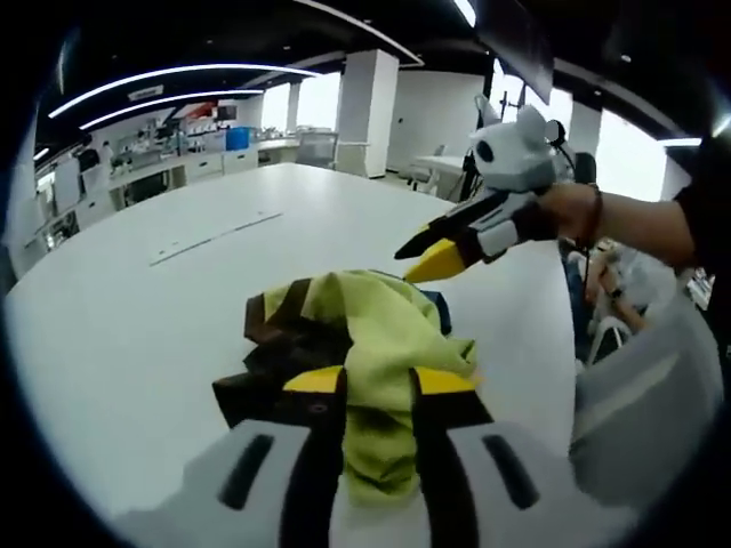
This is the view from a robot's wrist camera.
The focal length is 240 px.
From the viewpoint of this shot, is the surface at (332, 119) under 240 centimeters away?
no

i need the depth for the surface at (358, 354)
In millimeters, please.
Its depth is about 139 millimeters.

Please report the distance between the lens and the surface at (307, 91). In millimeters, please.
Estimated at 4832 millimeters.

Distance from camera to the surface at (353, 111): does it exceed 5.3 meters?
no

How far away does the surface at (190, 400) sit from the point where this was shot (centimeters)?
Somewhere near 13.1 centimeters.

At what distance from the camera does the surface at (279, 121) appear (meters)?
About 5.475 meters from the camera.

